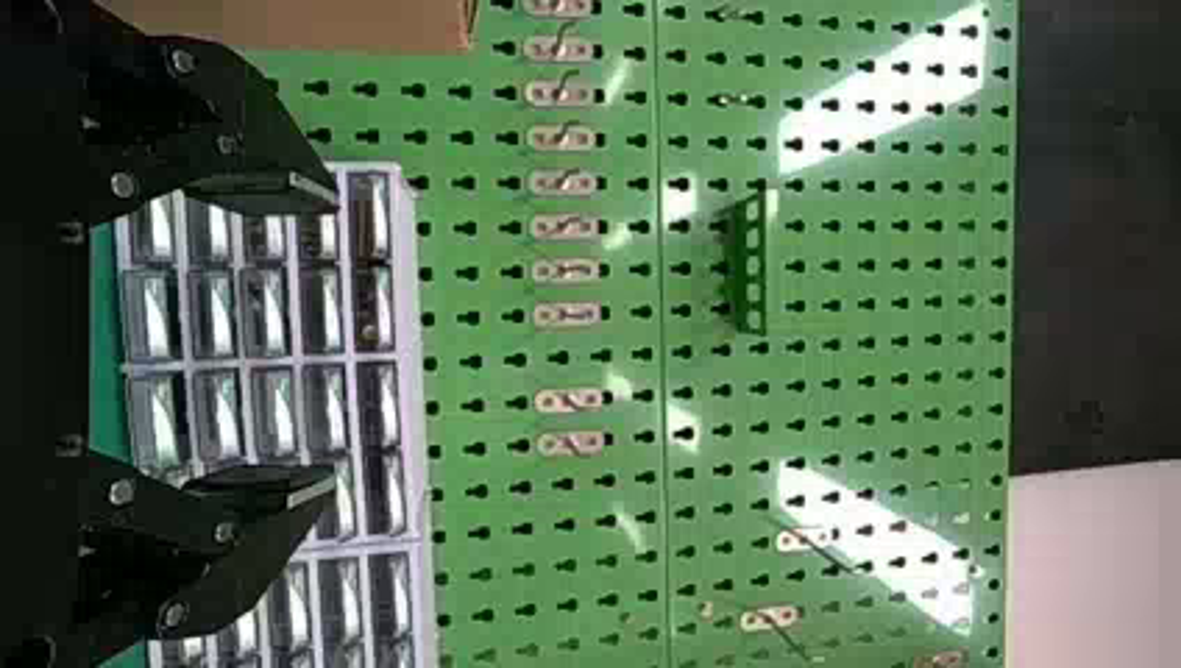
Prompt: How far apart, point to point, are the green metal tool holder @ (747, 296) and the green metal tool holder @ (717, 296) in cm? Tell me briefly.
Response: Around 4.9 centimeters.

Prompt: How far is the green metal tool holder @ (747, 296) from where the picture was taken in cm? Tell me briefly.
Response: Approximately 77.3 centimeters.

